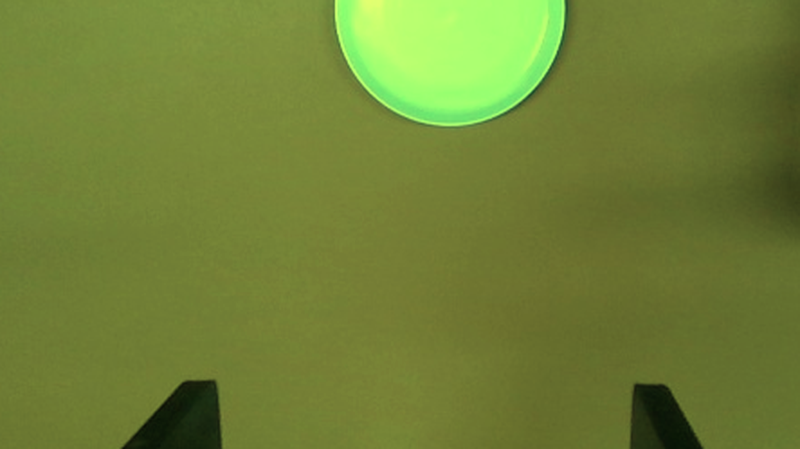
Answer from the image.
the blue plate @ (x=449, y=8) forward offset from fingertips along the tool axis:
420 millimetres.
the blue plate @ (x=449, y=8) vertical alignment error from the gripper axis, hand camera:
149 millimetres up.
